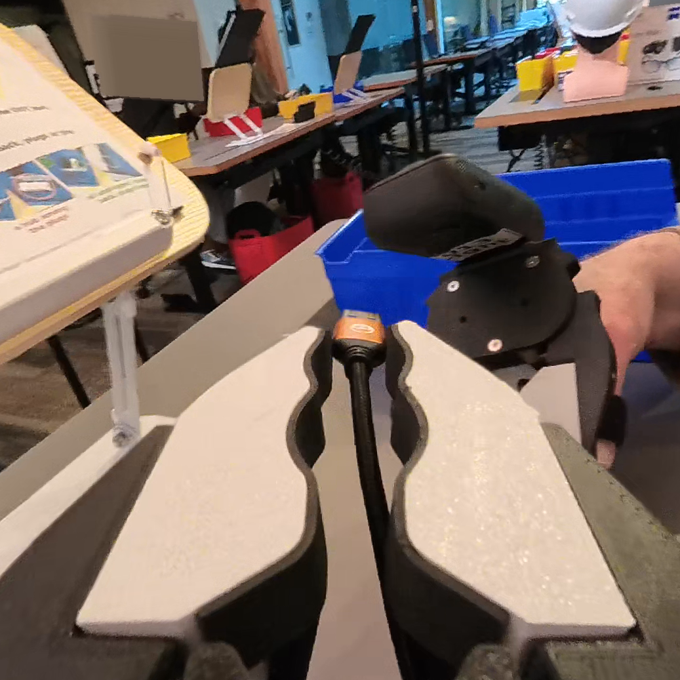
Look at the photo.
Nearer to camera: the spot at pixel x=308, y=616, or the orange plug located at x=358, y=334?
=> spot at pixel x=308, y=616
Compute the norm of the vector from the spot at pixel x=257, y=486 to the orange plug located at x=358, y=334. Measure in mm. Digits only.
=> 69
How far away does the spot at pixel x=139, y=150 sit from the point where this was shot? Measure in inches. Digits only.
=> 15.0
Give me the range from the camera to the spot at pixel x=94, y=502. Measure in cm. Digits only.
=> 7.8
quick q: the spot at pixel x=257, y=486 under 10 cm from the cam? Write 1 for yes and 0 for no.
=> 1
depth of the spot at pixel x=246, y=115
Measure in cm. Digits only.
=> 294.9
